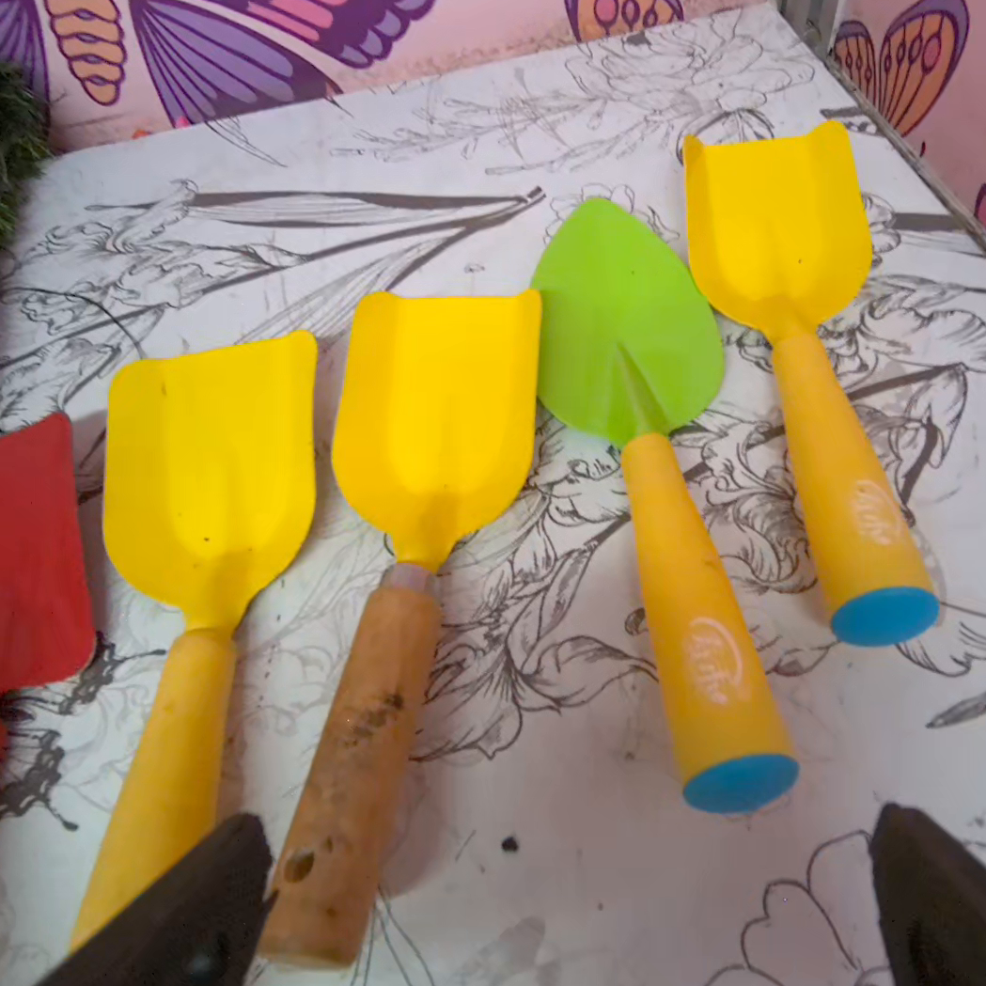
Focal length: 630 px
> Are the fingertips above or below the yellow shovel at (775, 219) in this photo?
Below.
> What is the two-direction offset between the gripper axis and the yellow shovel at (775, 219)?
79 millimetres right; 64 millimetres up.
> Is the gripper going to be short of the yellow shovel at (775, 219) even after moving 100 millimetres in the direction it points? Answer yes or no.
Yes.
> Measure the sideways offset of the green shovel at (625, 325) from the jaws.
18 millimetres right.
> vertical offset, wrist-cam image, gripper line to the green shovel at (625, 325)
33 millimetres up.
